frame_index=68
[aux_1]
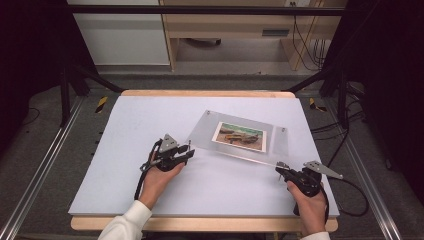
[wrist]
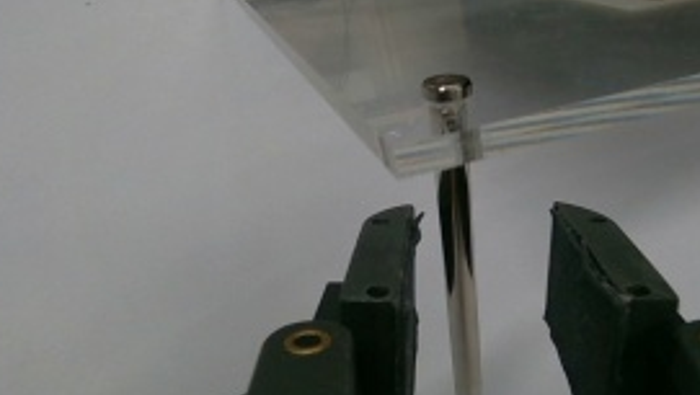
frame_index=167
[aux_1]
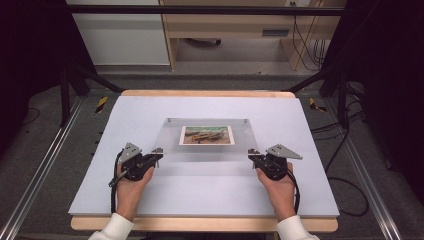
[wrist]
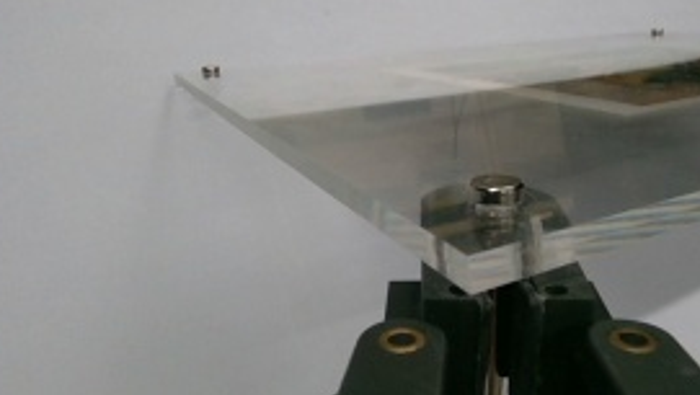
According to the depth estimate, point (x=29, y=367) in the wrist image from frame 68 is 0.150 meters from the camera.
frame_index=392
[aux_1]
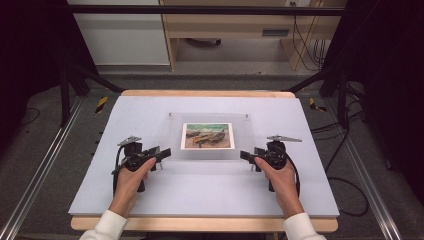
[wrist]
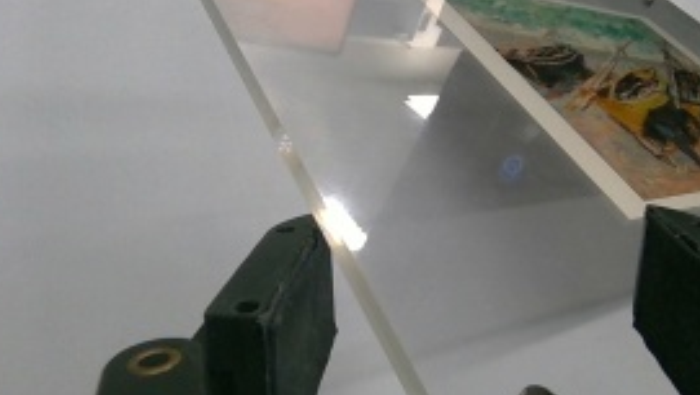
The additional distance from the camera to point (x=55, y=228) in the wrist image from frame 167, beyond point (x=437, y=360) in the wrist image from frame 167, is 0.134 meters.
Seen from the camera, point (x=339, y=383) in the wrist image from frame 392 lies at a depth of 0.136 meters.
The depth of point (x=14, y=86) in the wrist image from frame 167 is 0.263 meters.
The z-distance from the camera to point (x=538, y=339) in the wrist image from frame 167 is 0.073 meters.
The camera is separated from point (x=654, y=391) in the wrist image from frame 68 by 0.071 meters.
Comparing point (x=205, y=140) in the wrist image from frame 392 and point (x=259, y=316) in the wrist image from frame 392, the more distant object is point (x=205, y=140) in the wrist image from frame 392.
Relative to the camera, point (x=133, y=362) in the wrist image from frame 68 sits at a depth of 0.150 meters.
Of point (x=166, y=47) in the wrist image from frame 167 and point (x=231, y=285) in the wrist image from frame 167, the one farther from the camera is point (x=166, y=47) in the wrist image from frame 167.
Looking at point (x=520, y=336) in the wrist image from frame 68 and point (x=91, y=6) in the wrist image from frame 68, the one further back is point (x=91, y=6) in the wrist image from frame 68.
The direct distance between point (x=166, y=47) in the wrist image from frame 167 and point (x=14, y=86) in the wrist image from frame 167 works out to 0.072 meters.
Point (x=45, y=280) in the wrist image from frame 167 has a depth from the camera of 0.184 meters.
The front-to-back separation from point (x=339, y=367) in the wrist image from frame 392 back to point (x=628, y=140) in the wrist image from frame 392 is 0.035 meters.
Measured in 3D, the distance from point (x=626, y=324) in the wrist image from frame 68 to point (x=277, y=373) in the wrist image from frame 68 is 0.046 meters.
